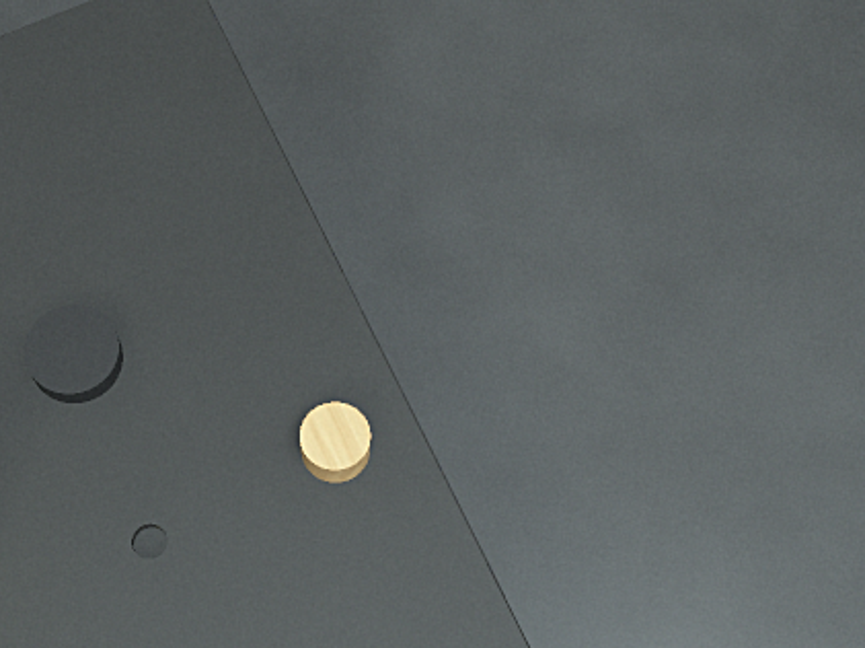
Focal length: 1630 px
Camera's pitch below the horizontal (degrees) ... 69
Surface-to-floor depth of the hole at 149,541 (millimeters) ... 3
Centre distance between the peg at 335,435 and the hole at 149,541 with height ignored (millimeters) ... 45
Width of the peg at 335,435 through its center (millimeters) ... 15
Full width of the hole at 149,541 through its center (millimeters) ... 8
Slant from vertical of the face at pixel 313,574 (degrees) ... 90
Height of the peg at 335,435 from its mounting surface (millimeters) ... 10
